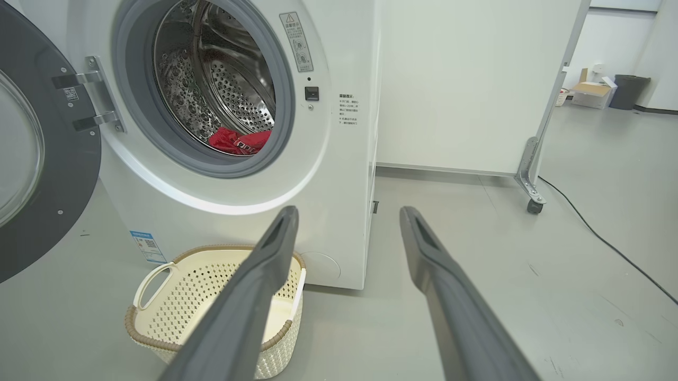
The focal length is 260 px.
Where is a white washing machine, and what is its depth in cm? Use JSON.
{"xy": [229, 83], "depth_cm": 73.5}
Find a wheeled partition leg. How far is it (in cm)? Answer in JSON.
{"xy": [535, 204], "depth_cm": 85.7}
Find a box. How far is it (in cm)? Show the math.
Location: (591, 94)
Opposite edges: (576, 85), (611, 99)
Apparent size = sqrt((611 - 576)^2 + (99 - 85)^2) = 38 px
Actual size: about 31.7 cm
Distance = focal length * actual size / apparent size = 260 * 31.7 / 38 = 216.9 cm
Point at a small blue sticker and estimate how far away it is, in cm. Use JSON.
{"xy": [144, 239], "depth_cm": 60.6}
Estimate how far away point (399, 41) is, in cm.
81.1
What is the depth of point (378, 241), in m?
0.759
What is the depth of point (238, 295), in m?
0.061
